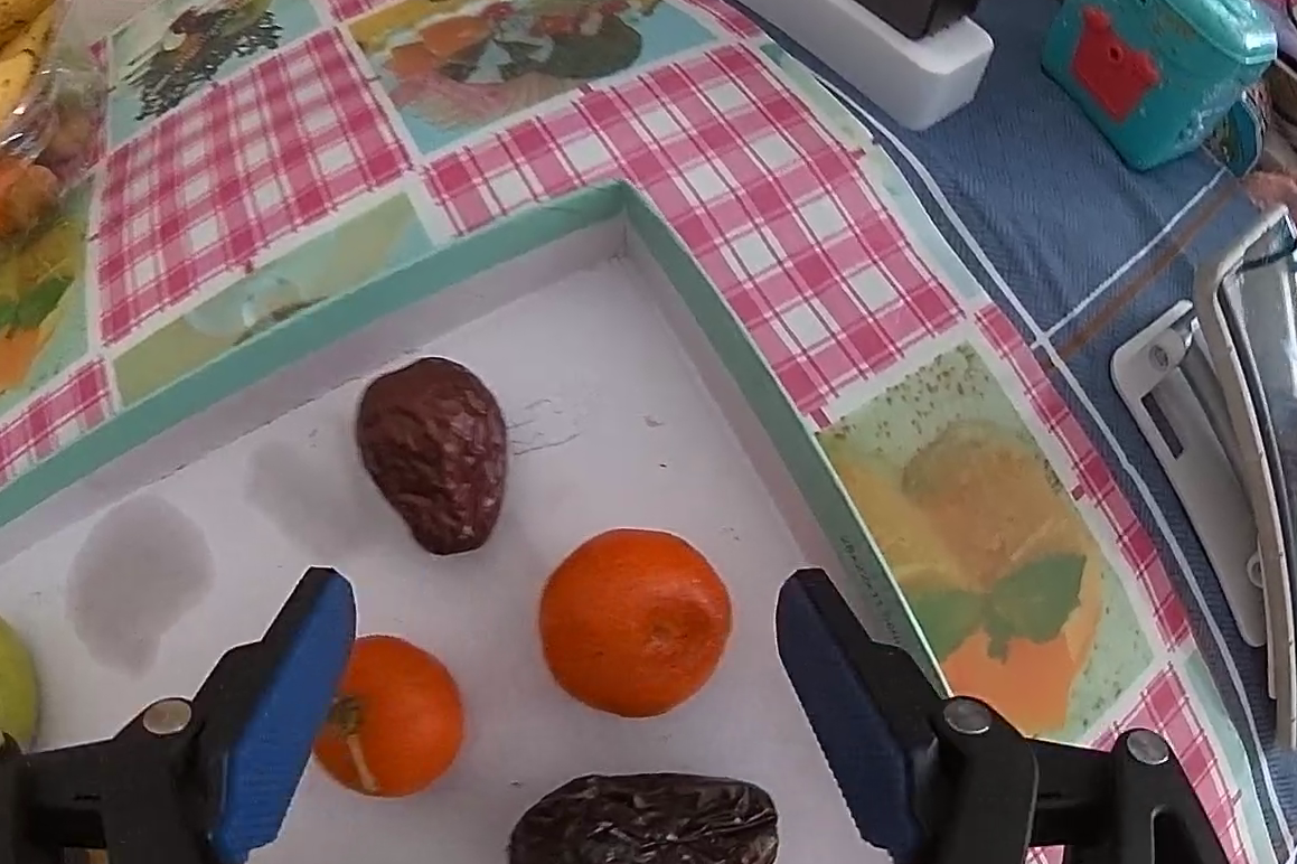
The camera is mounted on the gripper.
Width across the brown fruit at (430, 420), please. (in mm) Return JSON.
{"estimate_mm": 31}

Of the brown fruit at (430, 420) and the orange at (635, 617), which sits deeper in the scene? Return JSON.
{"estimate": "brown fruit"}

